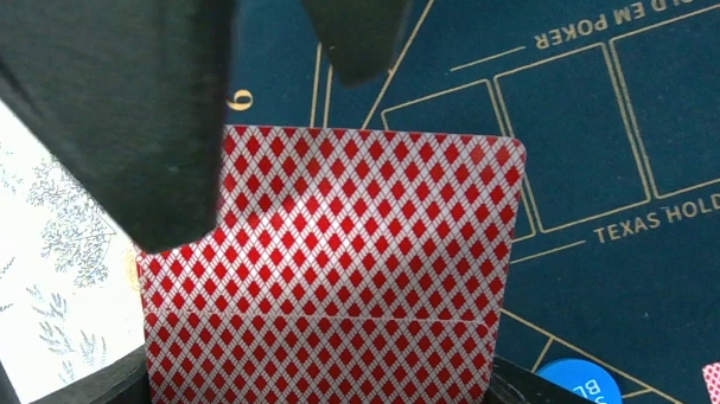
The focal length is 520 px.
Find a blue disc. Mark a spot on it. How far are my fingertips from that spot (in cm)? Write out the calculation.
Where the fingertips would meet: at (312, 329), depth ≈ 14.9 cm
Blue disc: at (578, 376), depth ≈ 27.5 cm
Forward = object depth − fingertip depth = 27.5 − 14.9 = 12.6 cm
Right of the fingertips ≈ 14.2 cm
Down from the fingertips ≈ 4.1 cm
Distance = √(forward² + right² + down²) = √(12.6² + 14.2² + 4.1²) = 19.4 cm
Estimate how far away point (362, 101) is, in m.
0.281
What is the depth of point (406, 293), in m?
0.092
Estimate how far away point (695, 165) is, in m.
0.270
